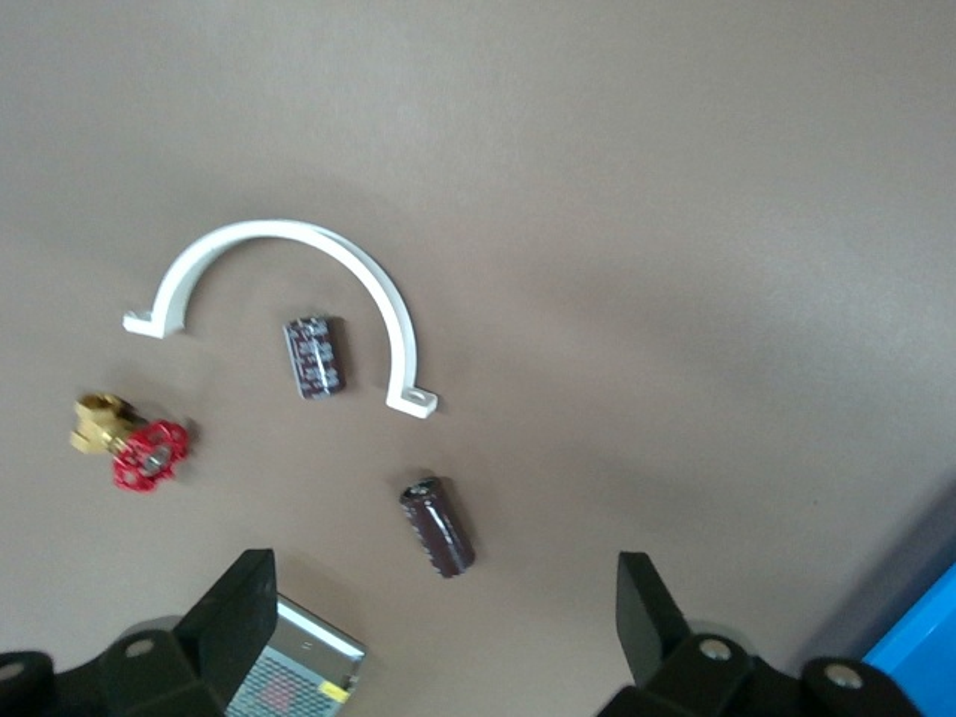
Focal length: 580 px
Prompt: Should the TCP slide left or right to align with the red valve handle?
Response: Left

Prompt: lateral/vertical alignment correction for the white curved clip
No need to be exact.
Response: 189 millimeters left, then 72 millimeters up

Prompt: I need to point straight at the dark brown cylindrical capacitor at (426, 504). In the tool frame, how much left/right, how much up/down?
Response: 27 millimeters left, then 47 millimeters down

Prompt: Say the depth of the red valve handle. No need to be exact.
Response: 375 millimeters

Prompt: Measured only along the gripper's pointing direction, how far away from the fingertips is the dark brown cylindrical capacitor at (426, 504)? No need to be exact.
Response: 208 millimeters

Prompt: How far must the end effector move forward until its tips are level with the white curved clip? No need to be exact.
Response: 198 millimeters

